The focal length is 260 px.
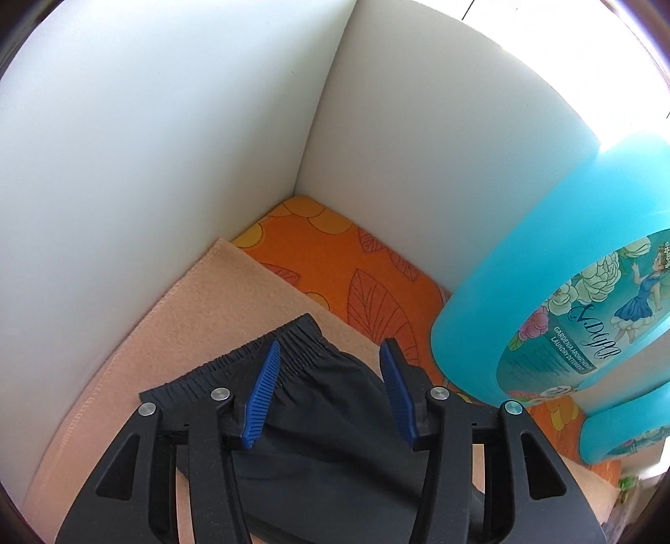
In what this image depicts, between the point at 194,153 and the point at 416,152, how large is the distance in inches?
6.02

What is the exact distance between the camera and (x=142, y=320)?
0.457 ft

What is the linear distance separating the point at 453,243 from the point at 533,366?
126 mm

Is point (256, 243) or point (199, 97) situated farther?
point (256, 243)

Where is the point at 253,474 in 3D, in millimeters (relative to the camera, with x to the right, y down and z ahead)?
(-45, 114, 114)

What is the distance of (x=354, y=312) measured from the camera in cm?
20.1

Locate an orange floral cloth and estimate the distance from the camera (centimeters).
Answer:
(335,255), 22.4 centimeters

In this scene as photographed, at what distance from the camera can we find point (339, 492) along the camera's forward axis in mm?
115

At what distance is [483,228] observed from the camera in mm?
182

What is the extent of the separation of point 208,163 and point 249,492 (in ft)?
0.62

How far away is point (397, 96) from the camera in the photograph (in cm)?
14.5

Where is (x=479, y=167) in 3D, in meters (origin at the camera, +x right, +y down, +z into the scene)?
(0.108, -0.081, 0.152)

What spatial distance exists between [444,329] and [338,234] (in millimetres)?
126

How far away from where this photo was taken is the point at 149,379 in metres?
0.12

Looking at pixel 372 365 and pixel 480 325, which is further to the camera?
pixel 372 365

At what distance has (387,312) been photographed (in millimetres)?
210

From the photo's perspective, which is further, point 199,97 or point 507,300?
point 507,300

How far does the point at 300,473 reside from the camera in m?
0.12
